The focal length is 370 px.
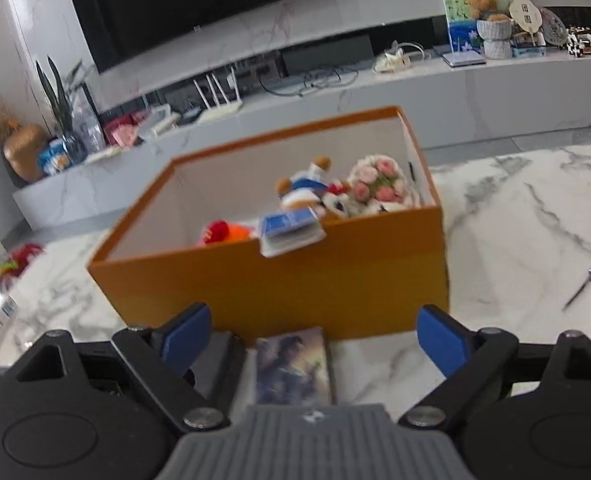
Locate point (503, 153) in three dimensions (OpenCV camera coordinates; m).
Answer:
(0.768, -0.316, 1.223)

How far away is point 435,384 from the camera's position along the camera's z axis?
24.6 centimetres

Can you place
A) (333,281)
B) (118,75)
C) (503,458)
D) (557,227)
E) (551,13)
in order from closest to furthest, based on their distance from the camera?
(503,458) → (333,281) → (557,227) → (551,13) → (118,75)

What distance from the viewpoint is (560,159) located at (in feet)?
1.331

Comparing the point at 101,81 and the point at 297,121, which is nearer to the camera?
the point at 297,121

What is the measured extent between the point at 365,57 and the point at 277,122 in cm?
50.4

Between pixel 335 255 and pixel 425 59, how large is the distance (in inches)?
56.51

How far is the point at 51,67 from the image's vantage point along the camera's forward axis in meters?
1.423

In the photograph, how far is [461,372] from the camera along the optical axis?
7.2 centimetres

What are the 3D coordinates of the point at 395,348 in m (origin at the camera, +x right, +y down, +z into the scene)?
(0.078, 0.087, 0.283)

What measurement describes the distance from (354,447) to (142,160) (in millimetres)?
1797

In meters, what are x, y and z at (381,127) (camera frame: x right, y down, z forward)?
(0.096, -0.126, 0.401)

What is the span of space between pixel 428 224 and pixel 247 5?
4.718ft

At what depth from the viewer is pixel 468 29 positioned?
1254mm

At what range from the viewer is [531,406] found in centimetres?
5.4

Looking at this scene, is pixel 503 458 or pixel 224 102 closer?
pixel 503 458

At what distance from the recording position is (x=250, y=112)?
1.428 meters

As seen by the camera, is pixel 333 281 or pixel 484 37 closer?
pixel 333 281

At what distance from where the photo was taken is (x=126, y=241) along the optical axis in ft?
1.173

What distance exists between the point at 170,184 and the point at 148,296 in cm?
19.3

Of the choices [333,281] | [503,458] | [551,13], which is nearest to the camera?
[503,458]

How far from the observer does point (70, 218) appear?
1.982 meters

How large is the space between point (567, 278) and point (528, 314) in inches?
2.26
